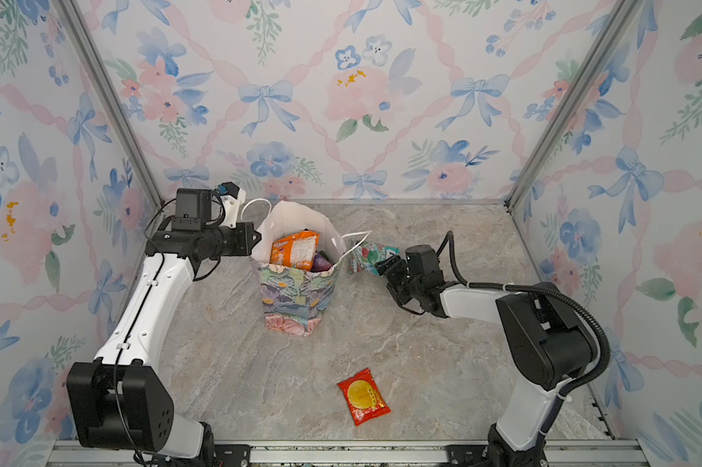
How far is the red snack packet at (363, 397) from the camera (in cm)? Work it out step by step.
Edge pixels: (346, 405), (380, 389)
True span ≈ 8.4 cm
Span in the image = √((380 - 346)² + (405 - 389)²) = 38 px
Focal length ≈ 370 px
Distance from the camera = focal length × true span / span in the image = 370 × 8.4 / 38 = 81.8 cm
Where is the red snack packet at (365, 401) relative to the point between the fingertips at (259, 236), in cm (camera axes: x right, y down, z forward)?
23.4, 36.8, 0.0
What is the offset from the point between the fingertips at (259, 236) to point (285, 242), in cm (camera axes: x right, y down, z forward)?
5.0, 1.5, 7.7
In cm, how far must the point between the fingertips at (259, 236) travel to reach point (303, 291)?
15.8
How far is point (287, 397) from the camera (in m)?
0.840
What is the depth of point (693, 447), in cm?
66.7
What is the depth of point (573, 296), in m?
0.991
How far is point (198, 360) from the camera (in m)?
0.897
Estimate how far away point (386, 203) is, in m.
1.238
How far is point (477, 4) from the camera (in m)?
0.825
